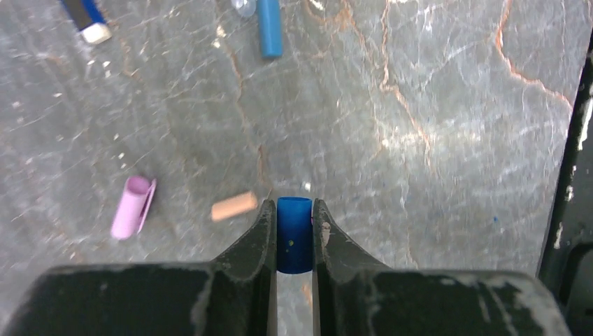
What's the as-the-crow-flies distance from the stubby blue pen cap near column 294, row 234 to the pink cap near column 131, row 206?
13.3 cm
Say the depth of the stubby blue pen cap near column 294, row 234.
12.2 cm
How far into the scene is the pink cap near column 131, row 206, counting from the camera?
19.8 cm
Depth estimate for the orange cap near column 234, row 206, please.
20.6 cm
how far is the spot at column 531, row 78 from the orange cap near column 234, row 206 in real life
19.8 cm
